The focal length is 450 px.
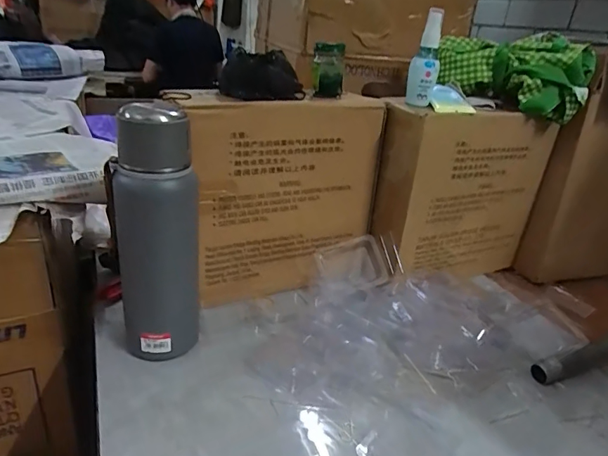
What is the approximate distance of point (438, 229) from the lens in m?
0.67

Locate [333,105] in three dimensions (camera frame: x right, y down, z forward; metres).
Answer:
(0.039, -0.162, 0.594)

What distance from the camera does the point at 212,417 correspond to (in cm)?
44.9

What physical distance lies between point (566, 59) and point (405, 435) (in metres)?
0.54

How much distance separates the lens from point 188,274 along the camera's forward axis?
521 mm

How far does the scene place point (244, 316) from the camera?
0.59 meters

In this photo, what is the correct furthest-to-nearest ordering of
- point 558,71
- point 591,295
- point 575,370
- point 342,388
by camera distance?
point 591,295
point 558,71
point 575,370
point 342,388

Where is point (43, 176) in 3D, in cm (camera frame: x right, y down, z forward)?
(-29.9, -5.9, 51.6)

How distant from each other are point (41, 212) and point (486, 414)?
544mm

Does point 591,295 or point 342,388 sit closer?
point 342,388

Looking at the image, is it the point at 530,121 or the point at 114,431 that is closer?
the point at 114,431

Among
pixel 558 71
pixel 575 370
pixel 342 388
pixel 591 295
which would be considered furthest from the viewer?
pixel 591 295

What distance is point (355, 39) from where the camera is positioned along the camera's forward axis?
0.80m

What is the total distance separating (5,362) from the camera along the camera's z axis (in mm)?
596

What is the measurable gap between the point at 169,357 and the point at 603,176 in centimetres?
72.0

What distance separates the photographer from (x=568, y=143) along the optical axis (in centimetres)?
68.8

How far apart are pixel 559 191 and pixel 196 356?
1.995 ft

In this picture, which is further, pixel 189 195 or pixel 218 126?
pixel 218 126

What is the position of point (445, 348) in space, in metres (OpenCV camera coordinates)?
(0.166, 0.141, 0.522)

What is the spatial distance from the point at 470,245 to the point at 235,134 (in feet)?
1.39

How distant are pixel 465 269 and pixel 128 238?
53.4 cm

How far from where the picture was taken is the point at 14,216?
492 mm

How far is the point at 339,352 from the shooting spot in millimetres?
530
